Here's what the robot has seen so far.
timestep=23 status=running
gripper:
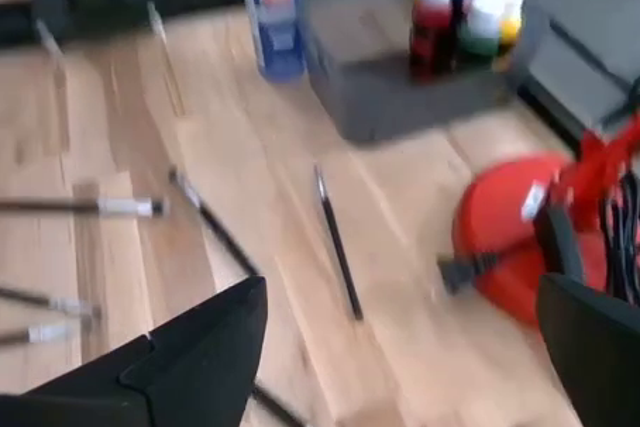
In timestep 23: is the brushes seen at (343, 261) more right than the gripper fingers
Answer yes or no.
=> No.
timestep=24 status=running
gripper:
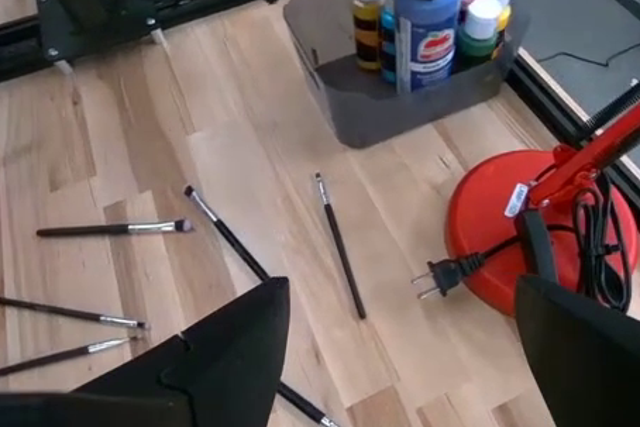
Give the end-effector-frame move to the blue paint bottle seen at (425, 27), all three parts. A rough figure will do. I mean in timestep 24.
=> Right: 3 centimetres, then up: 7 centimetres, then forward: 29 centimetres.
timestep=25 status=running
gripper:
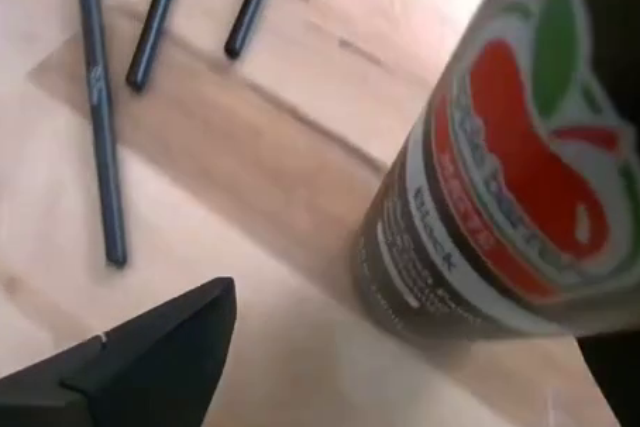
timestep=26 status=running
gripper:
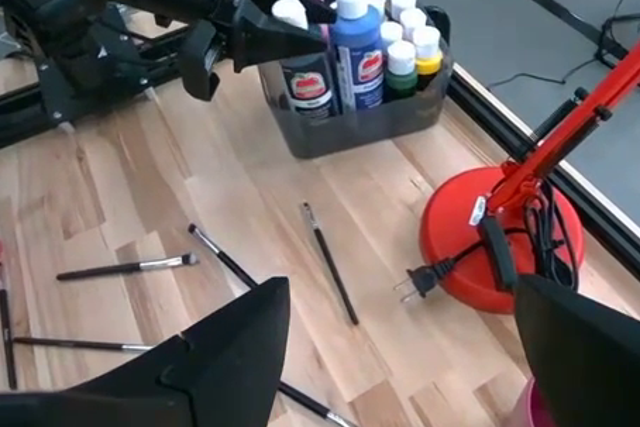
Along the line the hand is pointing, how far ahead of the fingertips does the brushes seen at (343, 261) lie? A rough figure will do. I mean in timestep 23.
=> 20 centimetres.
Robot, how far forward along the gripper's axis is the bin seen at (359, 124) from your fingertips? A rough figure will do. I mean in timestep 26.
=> 39 centimetres.
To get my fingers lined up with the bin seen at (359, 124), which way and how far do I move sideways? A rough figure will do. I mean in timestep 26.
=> Left: 2 centimetres.
